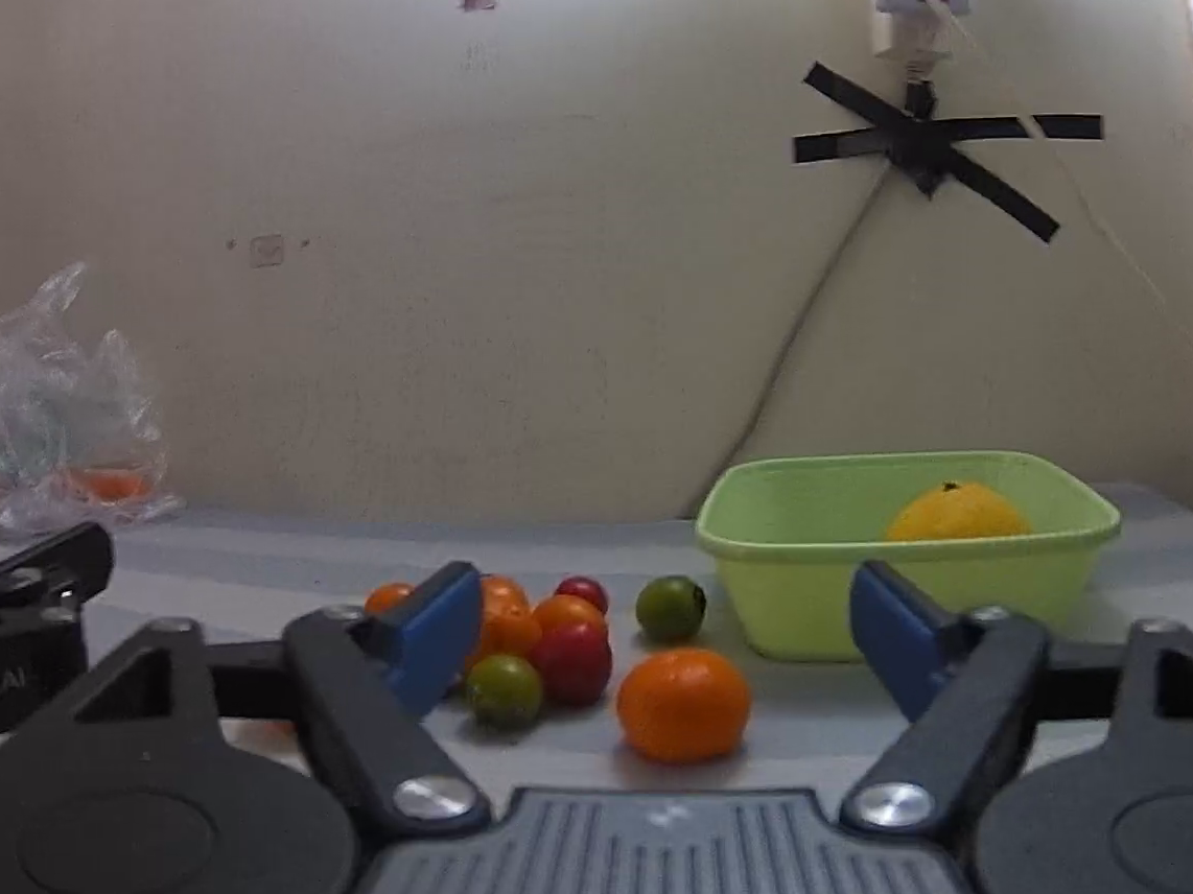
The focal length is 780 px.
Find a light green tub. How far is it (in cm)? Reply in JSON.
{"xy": [772, 575], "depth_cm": 28.3}
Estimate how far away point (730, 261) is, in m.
0.54
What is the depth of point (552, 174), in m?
0.55
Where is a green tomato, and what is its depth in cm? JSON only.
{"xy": [673, 604], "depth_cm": 32.5}
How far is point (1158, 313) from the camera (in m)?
0.51
